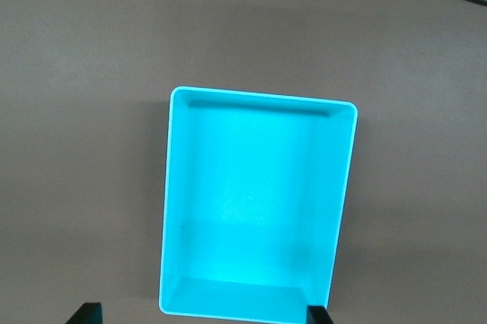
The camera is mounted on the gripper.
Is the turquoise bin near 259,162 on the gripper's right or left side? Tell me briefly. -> To reach the turquoise bin near 259,162, the hand has to go right.
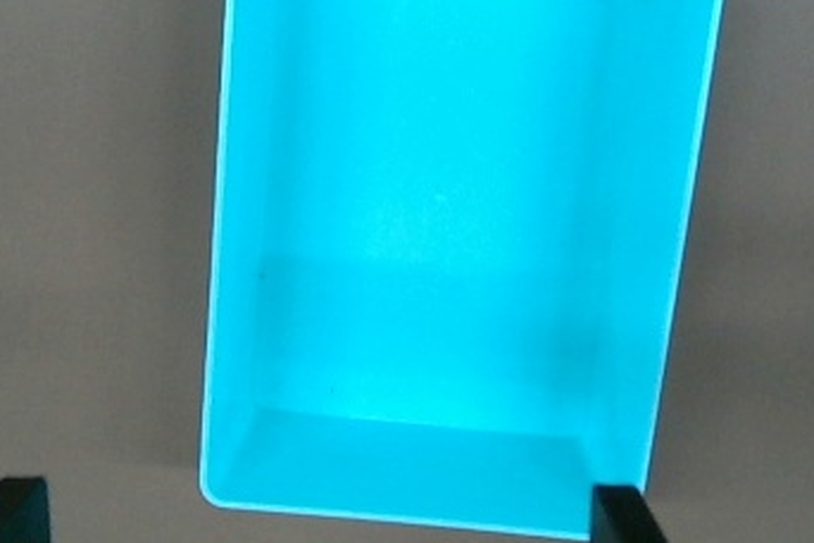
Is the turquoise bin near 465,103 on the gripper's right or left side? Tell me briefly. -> To reach the turquoise bin near 465,103, the hand has to go right.
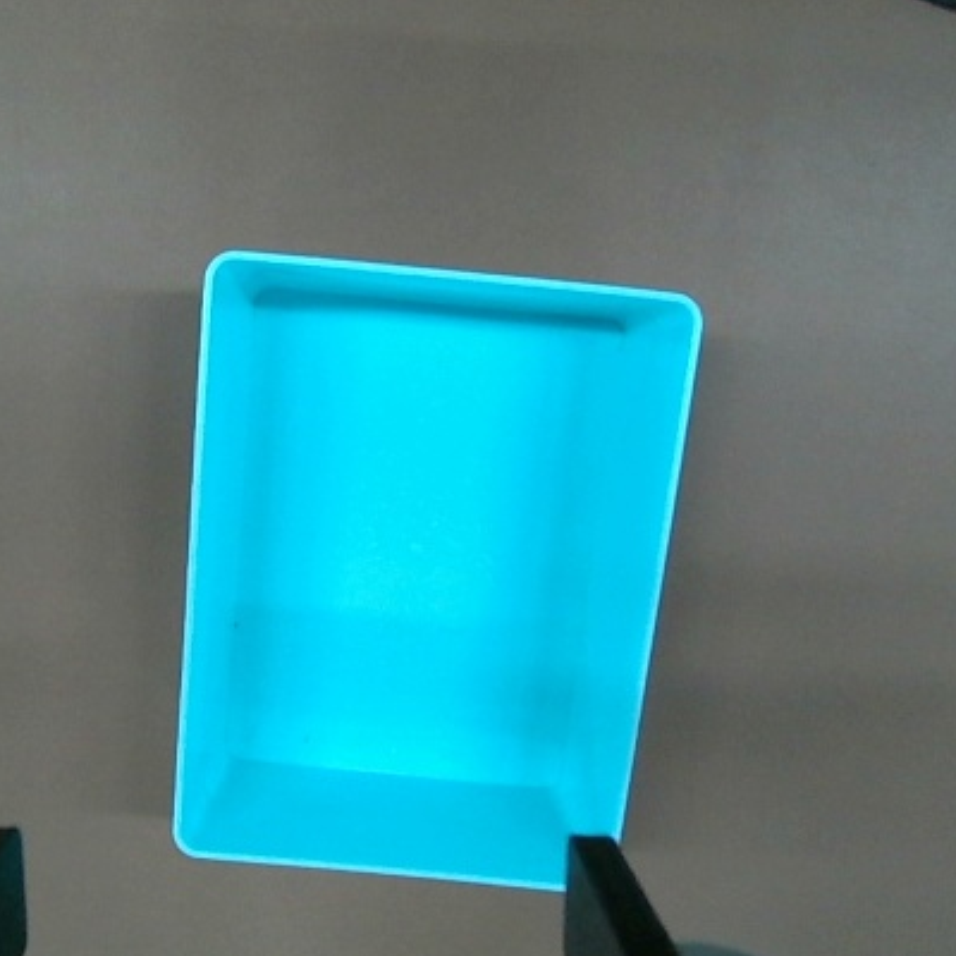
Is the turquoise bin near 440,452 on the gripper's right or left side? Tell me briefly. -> To reach the turquoise bin near 440,452, the hand has to go right.
